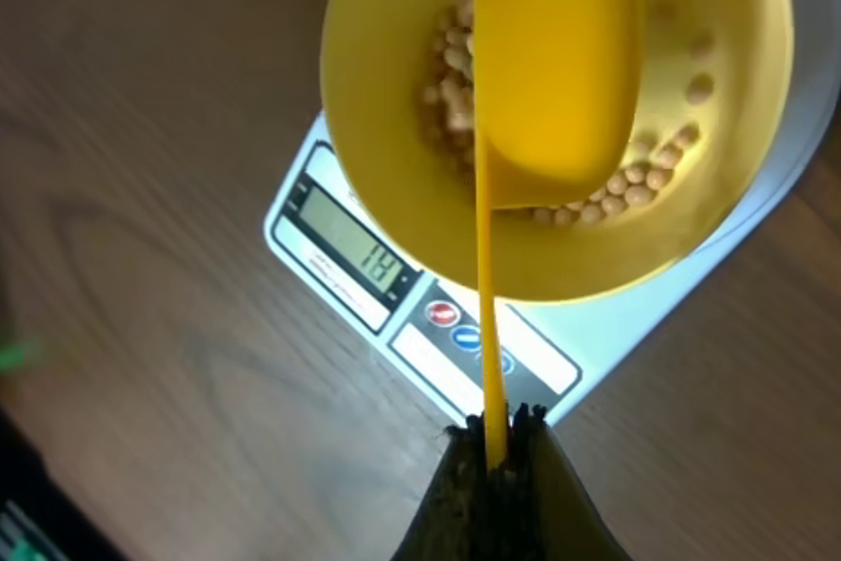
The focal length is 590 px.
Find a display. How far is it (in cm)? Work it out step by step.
Pixel: (329, 220)
Endpoints: (306, 198), (394, 280)
Apparent span = √((394 − 306)² + (280 − 198)²) = 120 px
True span ≈ 5.2 cm
Depth = focal length × true span / apparent span = 590 × 5.2 / 120 = 25.6 cm
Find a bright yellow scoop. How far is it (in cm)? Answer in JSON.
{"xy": [572, 135], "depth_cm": 12.0}
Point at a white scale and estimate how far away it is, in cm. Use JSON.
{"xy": [412, 311], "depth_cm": 24.2}
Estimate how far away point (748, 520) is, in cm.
23.3
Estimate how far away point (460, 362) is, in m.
0.239
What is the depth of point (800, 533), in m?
0.228
